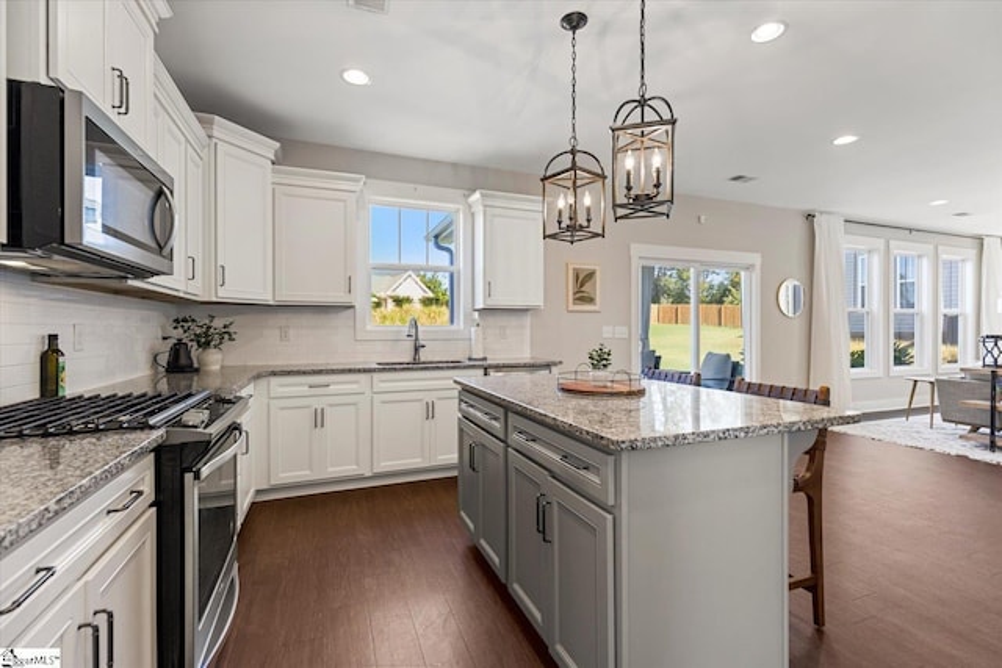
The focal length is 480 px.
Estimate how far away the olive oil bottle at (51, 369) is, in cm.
189.3
